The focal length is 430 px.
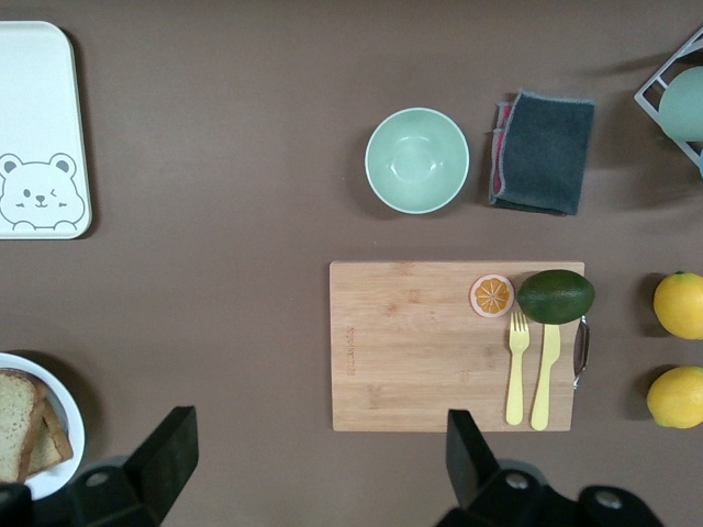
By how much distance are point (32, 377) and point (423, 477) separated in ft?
1.860

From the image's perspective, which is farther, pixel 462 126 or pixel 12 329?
pixel 12 329

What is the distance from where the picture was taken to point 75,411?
22.94 inches

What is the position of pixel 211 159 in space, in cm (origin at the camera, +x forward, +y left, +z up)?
(55.1, 18.6, 13.7)

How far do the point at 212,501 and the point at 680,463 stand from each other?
0.679m

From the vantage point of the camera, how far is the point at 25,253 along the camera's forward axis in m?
0.578

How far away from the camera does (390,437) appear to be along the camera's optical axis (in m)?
0.604

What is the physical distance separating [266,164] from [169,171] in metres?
0.129

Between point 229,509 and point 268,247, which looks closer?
point 268,247

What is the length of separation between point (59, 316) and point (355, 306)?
0.417 meters

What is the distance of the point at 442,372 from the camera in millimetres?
575

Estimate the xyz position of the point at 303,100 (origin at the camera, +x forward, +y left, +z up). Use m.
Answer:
(0.536, 0.064, 0.209)

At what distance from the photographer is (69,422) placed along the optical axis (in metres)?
0.588

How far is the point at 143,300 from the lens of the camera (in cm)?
58.4

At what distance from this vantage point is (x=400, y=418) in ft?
1.933

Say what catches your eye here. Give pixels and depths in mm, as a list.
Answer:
- cutting board (416, 340): 568 mm

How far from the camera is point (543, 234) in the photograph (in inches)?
21.77
